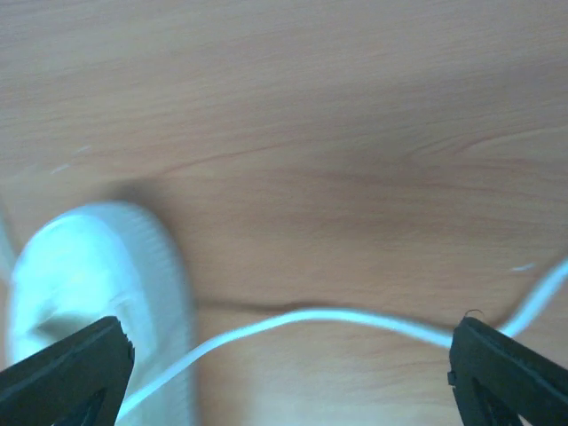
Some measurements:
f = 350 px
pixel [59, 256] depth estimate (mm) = 191
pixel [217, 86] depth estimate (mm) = 245
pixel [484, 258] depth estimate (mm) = 184
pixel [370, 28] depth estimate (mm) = 224
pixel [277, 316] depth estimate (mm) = 206
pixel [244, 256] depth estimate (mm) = 218
